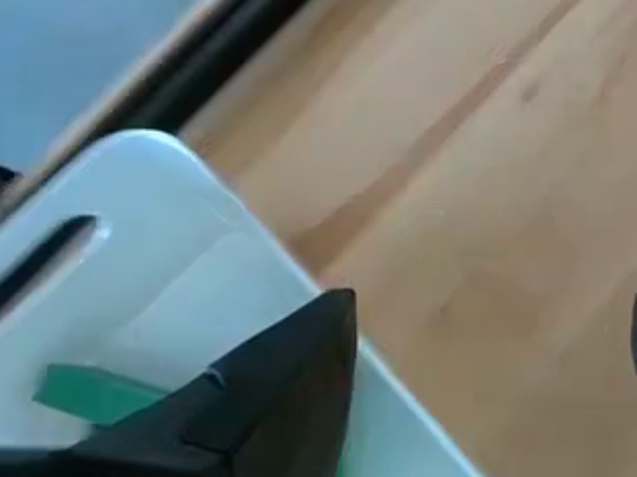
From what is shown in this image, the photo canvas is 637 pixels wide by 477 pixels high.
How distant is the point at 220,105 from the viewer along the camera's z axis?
305mm

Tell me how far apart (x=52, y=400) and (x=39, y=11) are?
60.50 inches

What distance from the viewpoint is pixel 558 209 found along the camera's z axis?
0.242m

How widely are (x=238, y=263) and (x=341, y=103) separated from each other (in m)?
0.079

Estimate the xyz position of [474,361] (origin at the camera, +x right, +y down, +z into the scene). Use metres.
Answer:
(0.057, 0.045, 0.239)

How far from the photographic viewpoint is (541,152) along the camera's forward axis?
25.0 cm

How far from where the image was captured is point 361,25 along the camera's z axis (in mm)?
292

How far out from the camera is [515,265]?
24.3cm

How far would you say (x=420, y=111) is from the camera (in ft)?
0.892

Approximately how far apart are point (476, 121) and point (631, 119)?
62mm

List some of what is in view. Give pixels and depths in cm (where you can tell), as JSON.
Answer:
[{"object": "green block", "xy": [93, 387], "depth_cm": 26.0}, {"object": "clear bin", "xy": [175, 224]}]

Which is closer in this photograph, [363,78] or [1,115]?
[363,78]

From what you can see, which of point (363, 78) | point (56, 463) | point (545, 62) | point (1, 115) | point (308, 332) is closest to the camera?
point (56, 463)

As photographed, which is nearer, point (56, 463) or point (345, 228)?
point (56, 463)

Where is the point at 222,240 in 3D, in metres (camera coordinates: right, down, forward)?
(-0.038, 0.001, 0.285)

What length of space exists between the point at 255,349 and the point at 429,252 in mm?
179

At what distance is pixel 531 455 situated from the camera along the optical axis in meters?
0.225

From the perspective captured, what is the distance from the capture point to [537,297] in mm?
237
